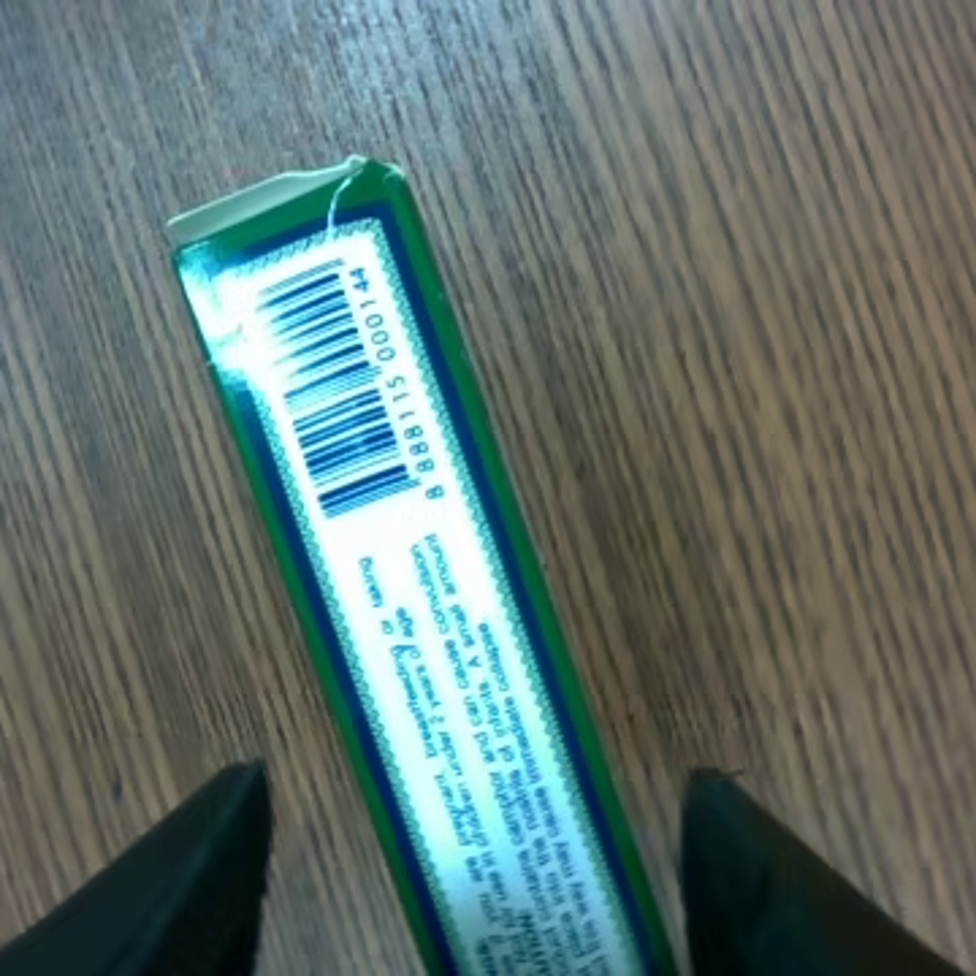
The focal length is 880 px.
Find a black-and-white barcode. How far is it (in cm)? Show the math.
Pixel: (348, 437)
Opposite edges: (296, 278), (369, 502)
Apparent span = √((369 - 296)² + (502 - 278)²) = 236 px
True span ≈ 2.2 cm
Distance = focal length · true span / apparent span = 880 · 2.2 / 236 = 8.2 cm
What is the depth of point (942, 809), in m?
0.12
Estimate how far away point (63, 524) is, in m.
0.12
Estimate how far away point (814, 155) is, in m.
0.12
